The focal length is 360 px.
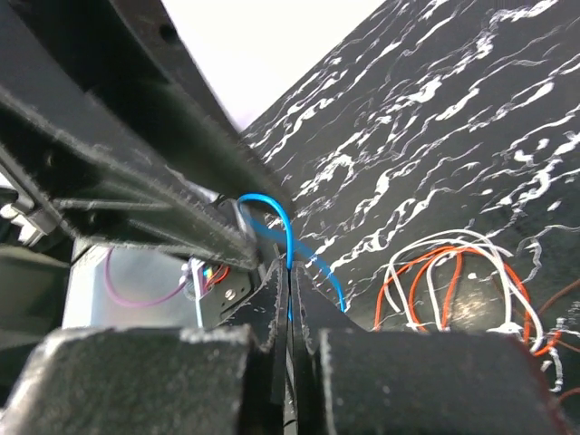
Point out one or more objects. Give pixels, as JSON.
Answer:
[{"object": "blue cable", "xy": [275, 205]}]

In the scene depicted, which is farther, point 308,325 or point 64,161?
point 64,161

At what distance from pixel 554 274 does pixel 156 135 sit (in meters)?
0.33

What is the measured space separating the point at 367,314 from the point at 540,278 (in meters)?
0.17

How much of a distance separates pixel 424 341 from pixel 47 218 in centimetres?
14.7

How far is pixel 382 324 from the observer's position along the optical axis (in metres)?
0.37

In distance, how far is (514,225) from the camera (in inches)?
13.14

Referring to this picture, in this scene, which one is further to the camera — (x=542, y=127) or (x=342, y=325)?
(x=542, y=127)

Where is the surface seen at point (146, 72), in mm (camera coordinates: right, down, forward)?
(-54, -55, 129)

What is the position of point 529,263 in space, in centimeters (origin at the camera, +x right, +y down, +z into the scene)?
(21.1, 3.7, 31.3)

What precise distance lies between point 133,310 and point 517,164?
0.67 m

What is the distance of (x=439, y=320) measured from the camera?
340 mm

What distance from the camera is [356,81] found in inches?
21.89

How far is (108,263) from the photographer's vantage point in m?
0.83

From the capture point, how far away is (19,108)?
0.316ft

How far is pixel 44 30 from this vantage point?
11.2cm

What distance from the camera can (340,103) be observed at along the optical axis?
0.56 m

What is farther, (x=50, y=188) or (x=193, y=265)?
(x=193, y=265)
